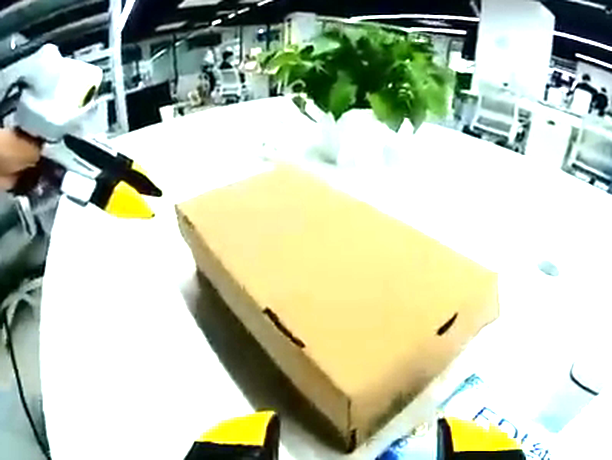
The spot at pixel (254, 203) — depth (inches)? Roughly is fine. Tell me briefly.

About 13in.

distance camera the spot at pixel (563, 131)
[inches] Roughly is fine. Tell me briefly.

It's roughly 84in from the lens.

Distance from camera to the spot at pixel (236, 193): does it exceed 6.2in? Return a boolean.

True

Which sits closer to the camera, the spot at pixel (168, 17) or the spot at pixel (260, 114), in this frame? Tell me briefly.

The spot at pixel (260, 114) is closer to the camera.

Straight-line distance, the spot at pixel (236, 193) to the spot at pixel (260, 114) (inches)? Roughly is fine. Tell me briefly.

Roughly 42in.

